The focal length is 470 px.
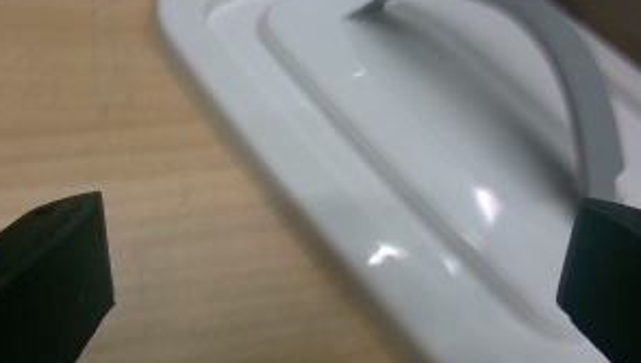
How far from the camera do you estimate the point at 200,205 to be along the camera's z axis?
0.512 ft

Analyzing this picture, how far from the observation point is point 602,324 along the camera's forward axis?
0.266 feet

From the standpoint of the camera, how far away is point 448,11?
0.771 ft

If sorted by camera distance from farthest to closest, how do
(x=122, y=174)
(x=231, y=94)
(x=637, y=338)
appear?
(x=231, y=94)
(x=122, y=174)
(x=637, y=338)

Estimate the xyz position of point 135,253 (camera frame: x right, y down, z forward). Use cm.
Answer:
(-5.8, 2.2, 14.3)

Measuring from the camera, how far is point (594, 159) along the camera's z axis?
0.19 m

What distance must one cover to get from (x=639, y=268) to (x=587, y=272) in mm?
10

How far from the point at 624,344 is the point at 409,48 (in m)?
0.16

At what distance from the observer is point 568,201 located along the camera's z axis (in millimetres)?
184

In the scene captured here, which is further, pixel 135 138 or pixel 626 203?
pixel 626 203

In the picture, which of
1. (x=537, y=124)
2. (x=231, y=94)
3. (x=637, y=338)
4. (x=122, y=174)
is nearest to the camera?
(x=637, y=338)

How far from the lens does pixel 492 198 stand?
6.99 inches

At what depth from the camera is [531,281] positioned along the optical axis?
0.16 m

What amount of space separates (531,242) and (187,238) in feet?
0.39

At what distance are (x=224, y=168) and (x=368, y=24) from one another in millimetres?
102

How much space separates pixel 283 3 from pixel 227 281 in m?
0.13

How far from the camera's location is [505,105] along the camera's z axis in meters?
0.21

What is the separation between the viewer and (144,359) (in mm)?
127

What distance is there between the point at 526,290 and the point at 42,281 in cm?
14.7

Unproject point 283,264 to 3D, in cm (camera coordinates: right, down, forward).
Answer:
(-1.2, 2.7, 15.1)

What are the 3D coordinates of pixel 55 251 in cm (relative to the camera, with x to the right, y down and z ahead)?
(-4.0, 1.0, 6.7)

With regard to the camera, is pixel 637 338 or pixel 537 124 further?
pixel 537 124

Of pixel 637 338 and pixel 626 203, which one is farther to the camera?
pixel 626 203
